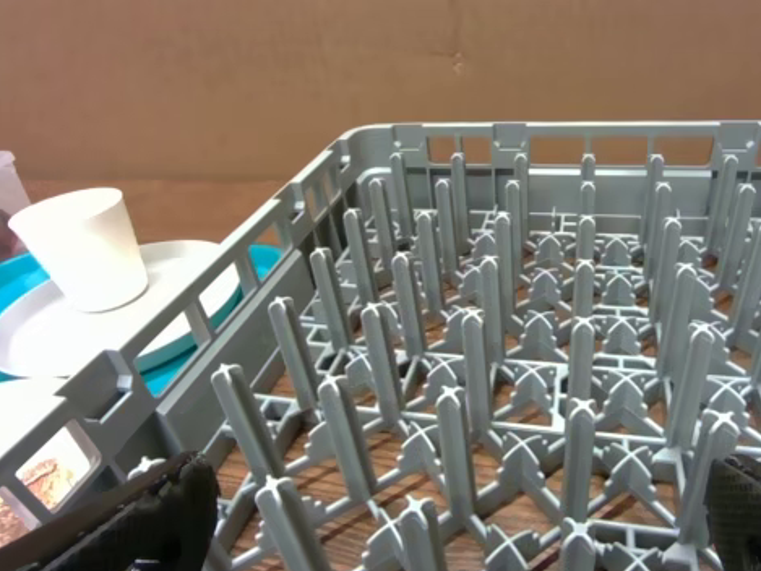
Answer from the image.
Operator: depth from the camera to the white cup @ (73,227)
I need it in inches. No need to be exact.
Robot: 15 in
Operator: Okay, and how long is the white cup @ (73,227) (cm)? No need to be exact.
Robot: 10 cm
